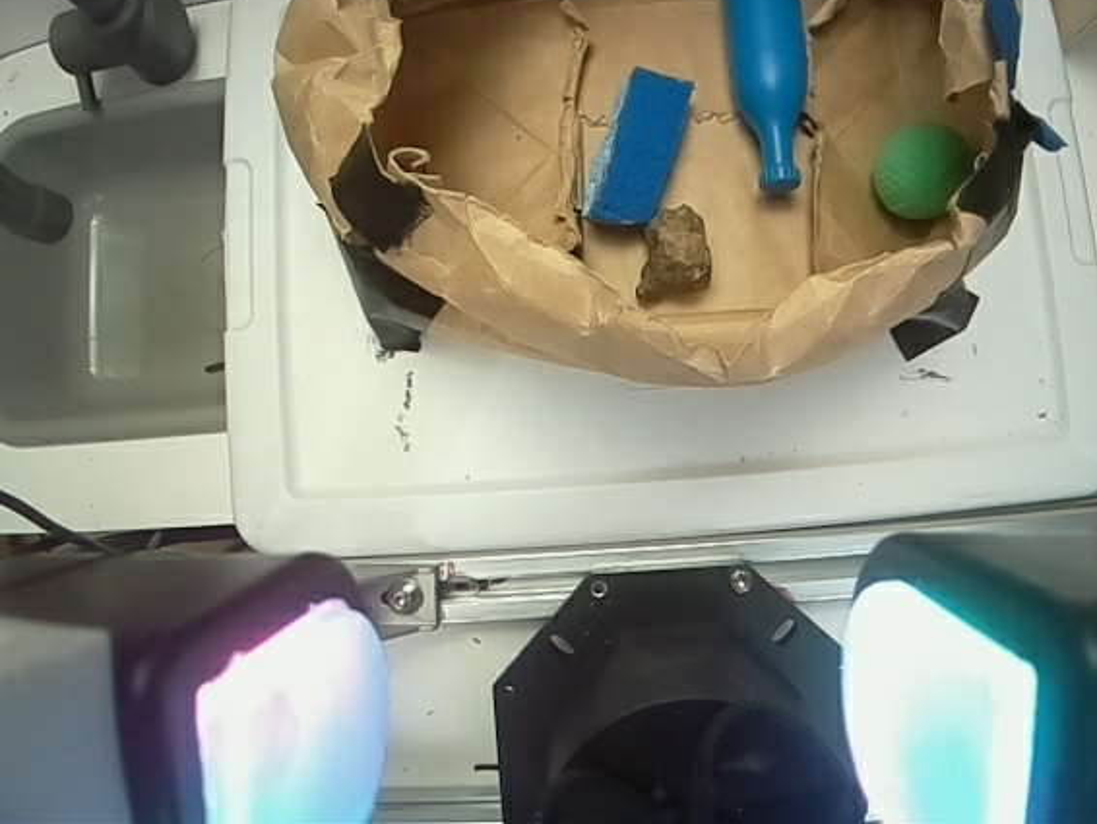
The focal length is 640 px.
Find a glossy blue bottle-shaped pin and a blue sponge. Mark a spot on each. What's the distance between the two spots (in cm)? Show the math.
Glossy blue bottle-shaped pin: at (766, 49), depth: about 26.5 cm
Blue sponge: at (638, 144), depth: about 26.6 cm
Offset across the image: about 6.8 cm
Depth offset = 26.6 - 26.5 = 0.1 cm
Total distance = sqrt(offset across the image^2 + depth offset^2) = sqrt(6.8^2 + 0.1^2) = 6.8 cm
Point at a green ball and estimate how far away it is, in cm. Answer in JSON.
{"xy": [923, 169], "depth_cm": 26.2}
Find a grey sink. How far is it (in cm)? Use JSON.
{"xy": [97, 282], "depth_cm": 38.2}
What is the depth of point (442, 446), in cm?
28.7
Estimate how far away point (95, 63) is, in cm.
30.0
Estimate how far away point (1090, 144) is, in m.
0.293
